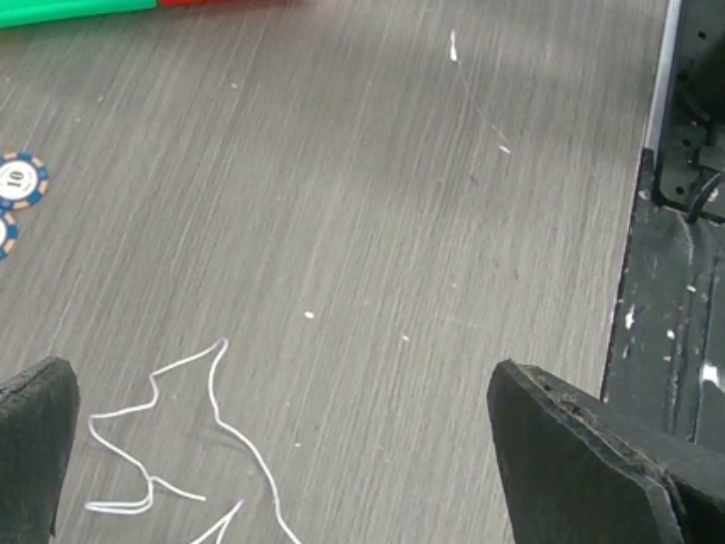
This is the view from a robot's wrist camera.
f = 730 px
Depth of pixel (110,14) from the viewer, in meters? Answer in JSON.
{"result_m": 0.511}

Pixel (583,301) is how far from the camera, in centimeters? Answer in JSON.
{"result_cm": 49.3}

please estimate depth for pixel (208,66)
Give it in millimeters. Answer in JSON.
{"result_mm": 509}

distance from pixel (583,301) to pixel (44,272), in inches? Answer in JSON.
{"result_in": 13.6}

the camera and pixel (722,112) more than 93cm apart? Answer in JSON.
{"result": false}

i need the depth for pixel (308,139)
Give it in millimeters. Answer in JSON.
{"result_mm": 502}

